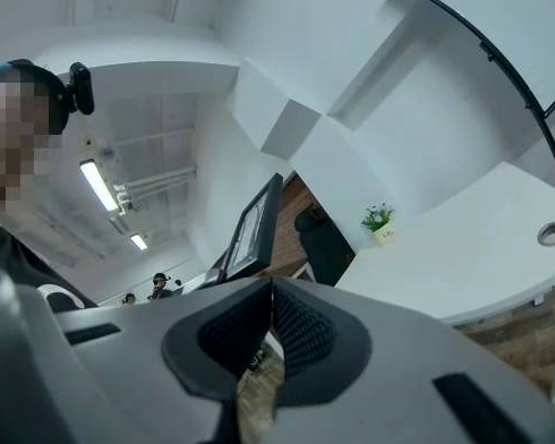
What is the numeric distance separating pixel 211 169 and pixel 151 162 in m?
1.207

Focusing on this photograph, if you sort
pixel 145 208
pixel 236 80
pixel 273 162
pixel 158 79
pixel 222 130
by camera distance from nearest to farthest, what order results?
pixel 158 79, pixel 236 80, pixel 273 162, pixel 222 130, pixel 145 208

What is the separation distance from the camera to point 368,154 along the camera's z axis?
0.806 meters

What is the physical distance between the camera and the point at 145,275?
429.3 centimetres

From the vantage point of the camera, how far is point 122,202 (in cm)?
211.1

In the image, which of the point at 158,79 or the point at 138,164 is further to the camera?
the point at 138,164

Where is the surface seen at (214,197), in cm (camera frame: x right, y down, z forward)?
(-94.5, -35.2, 246.6)

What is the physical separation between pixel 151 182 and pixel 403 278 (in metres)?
3.033

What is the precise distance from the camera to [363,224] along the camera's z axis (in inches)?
28.98

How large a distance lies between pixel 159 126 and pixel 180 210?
8.338ft

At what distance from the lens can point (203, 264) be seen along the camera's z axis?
5021 mm

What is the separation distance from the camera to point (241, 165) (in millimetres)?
1636

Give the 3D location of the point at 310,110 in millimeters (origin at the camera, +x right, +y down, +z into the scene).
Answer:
(178, -579, 770)

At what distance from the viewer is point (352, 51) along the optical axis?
53.7 centimetres

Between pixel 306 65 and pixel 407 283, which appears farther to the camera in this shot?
pixel 306 65

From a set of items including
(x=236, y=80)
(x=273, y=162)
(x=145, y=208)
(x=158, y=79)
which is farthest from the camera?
(x=145, y=208)

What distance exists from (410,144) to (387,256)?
23.12 inches

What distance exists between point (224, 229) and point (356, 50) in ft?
8.517

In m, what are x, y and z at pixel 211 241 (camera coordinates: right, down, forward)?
(-1.380, 0.435, 3.485)

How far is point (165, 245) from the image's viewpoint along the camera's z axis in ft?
15.907

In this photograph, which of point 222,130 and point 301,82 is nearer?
point 301,82

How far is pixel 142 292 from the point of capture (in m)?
4.065

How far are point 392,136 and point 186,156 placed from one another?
2.954m
